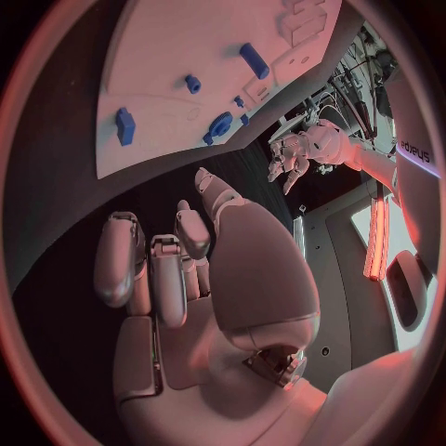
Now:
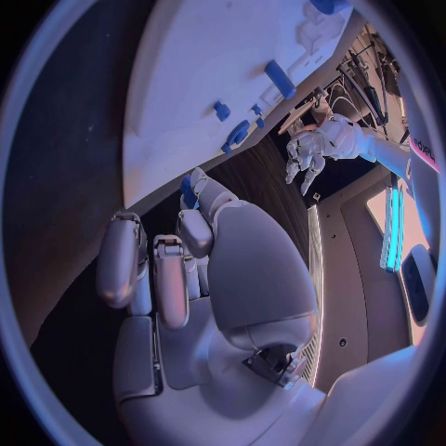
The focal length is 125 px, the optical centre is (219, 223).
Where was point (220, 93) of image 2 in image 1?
[191, 65]
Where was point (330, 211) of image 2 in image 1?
[315, 223]
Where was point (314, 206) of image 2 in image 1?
[299, 218]
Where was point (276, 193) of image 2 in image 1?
[262, 201]
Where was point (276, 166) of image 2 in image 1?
[264, 175]
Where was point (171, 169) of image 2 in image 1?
[147, 147]
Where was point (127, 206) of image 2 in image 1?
[99, 177]
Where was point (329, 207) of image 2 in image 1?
[314, 219]
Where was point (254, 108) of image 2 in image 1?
[236, 99]
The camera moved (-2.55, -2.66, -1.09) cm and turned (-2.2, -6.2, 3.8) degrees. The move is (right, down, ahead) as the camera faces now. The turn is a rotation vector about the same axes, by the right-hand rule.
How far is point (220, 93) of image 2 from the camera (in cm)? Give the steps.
Match in image 1: (191, 65)
Lens distortion: too large to triangulate
Depth: about 9.3 cm
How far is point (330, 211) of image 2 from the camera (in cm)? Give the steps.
Match in image 1: (315, 223)
Lens distortion: too large to triangulate
Depth: about 201.9 cm
